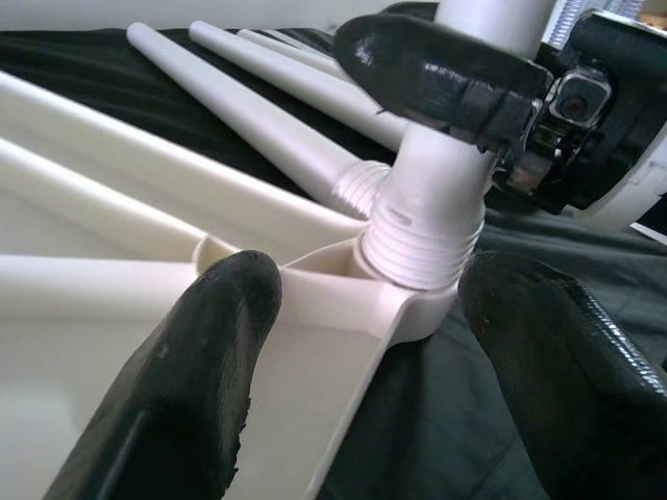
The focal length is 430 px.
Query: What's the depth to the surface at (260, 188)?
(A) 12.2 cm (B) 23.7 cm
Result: B
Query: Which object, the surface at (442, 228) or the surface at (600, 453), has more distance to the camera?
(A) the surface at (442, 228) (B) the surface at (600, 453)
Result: A
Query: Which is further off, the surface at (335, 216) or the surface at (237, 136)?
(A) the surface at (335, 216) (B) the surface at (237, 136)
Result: B
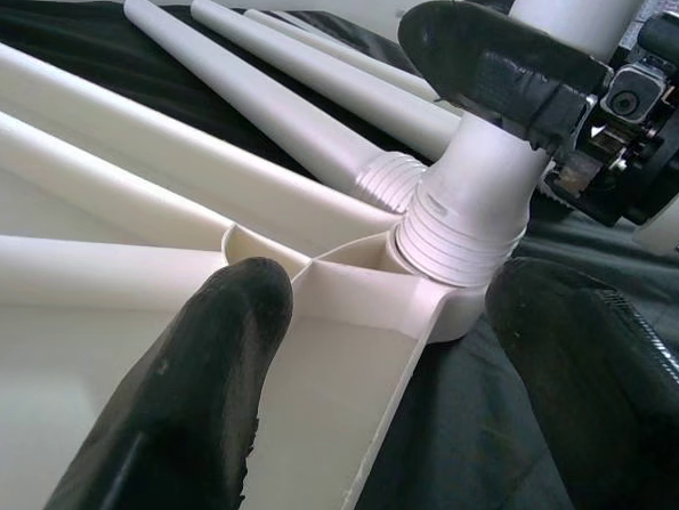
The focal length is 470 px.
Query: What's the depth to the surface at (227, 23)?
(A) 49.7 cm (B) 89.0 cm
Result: A
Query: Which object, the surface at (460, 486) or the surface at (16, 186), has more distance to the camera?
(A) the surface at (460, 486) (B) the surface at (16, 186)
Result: B
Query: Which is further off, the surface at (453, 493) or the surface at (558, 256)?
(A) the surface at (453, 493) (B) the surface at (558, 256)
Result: B
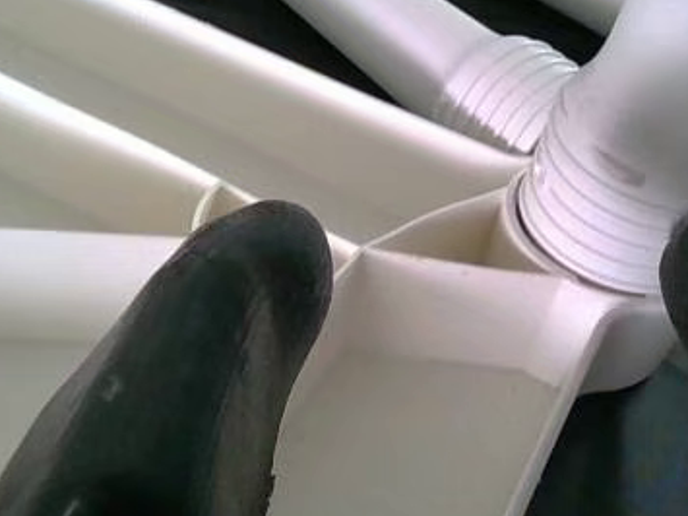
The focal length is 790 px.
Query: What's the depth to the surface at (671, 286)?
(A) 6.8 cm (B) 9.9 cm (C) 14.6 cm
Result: B
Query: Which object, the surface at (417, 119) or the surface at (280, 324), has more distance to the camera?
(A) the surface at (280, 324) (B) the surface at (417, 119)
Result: B
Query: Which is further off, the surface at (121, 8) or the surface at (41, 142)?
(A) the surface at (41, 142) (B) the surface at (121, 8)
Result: B
